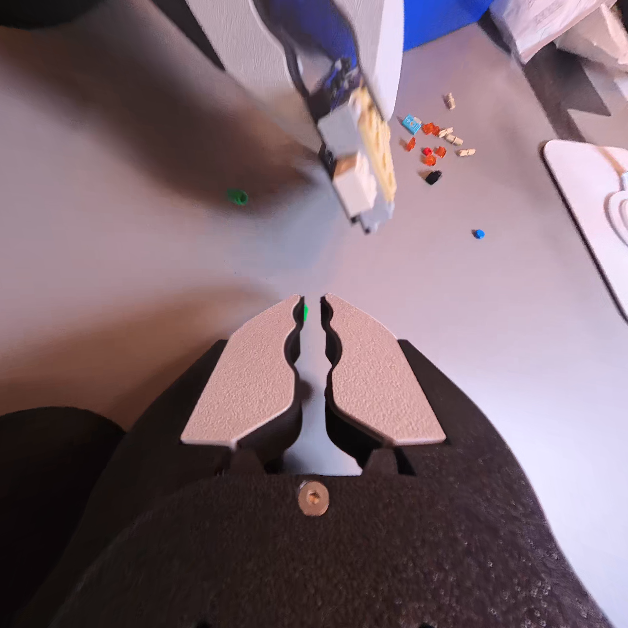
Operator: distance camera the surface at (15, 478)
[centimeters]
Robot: 9.9
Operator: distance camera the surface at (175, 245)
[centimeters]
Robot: 15.9
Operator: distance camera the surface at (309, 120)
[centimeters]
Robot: 11.4
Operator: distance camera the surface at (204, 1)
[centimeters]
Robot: 9.7
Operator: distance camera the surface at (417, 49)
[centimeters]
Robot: 29.0
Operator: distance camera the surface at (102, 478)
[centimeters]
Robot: 5.6
